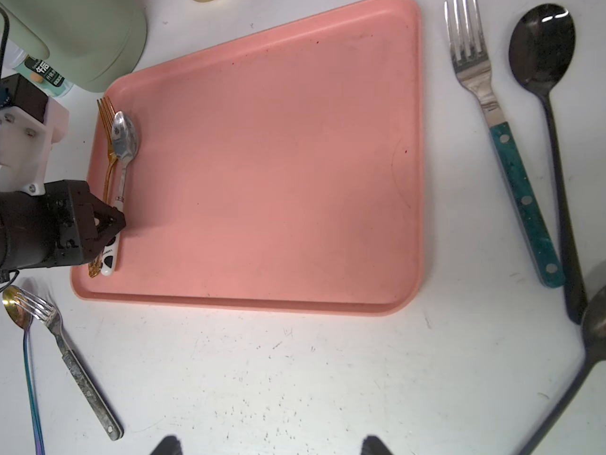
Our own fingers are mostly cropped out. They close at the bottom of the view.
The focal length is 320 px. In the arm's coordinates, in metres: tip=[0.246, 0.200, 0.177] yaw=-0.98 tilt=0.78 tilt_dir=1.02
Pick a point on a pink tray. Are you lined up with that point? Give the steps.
Pink tray: pixel (273, 196)
Spot straight below the gripper: (353, 392)
Gap right in the picture ≈ -0.065 m
Gap up in the picture ≈ 0.163 m
Picture right, in the arm's axes = (cos(yaw), sin(yaw)) = (cos(-0.98), sin(-0.98)) = (0.557, -0.830)
Picture up, in the arm's axes = (-sin(yaw), cos(yaw)) = (0.830, 0.557)
Move = gap right · picture right + gap up · picture up = -0.065 · (0.557, -0.830) + 0.163 · (0.830, 0.557) = (0.099, 0.145) m
Target = tip + move = (0.246, 0.200) + (0.099, 0.145) = (0.345, 0.345) m
Length of the move = √(0.099² + 0.145²) = 0.176 m
Lined up (within 0.02 m)? 0.176 ≥ 0.02, so no
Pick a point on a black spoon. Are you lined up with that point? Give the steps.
Black spoon: pixel (541, 50)
Spot straight below the gripper: (353, 392)
Gap right in the picture ≈ 0.146 m
Gap up in the picture ≈ 0.225 m
Picture right, in the arm's axes = (cos(yaw), sin(yaw)) = (cos(-0.98), sin(-0.98)) = (0.557, -0.830)
Picture up, in the arm's axes = (-sin(yaw), cos(yaw)) = (0.830, 0.557)
Move = gap right · picture right + gap up · picture up = 0.146 · (0.557, -0.830) + 0.225 · (0.830, 0.557) = (0.268, 0.004) m
Target = tip + move = (0.246, 0.200) + (0.268, 0.004) = (0.514, 0.204) m
Length of the move = √(0.268² + 0.004²) = 0.268 m
Lined up (within 0.02 m)? 0.268 ≥ 0.02, so no
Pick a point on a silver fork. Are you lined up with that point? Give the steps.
Silver fork: pixel (46, 313)
Spot straight below the gripper: (353, 392)
Gap right in the picture ≈ -0.371 m
Gap up in the picture ≈ 0.070 m
Picture right, in the arm's axes = (cos(yaw), sin(yaw)) = (cos(-0.98), sin(-0.98)) = (0.557, -0.830)
Picture up, in the arm's axes = (-sin(yaw), cos(yaw)) = (0.830, 0.557)
Move = gap right · picture right + gap up · picture up = -0.371 · (0.557, -0.830) + 0.070 · (0.830, 0.557) = (-0.149, 0.347) m
Target = tip + move = (0.246, 0.200) + (-0.149, 0.347) = (0.097, 0.547) m
Length of the move = √((-0.149)² + 0.347²) = 0.378 m
Lined up (within 0.02 m)? 0.378 ≥ 0.02, so no
